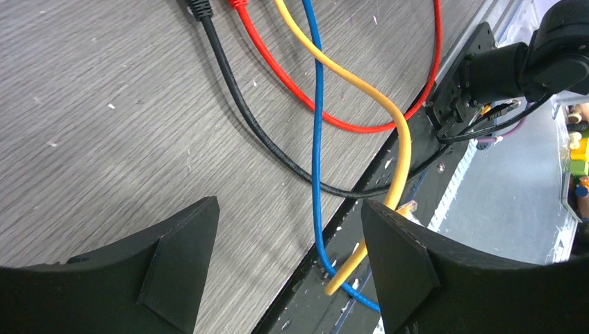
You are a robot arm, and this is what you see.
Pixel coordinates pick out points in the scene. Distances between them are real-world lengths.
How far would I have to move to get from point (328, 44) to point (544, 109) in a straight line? 56cm
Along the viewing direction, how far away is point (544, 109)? 58cm
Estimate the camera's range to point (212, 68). 20cm
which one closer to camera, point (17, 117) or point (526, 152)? Point (17, 117)
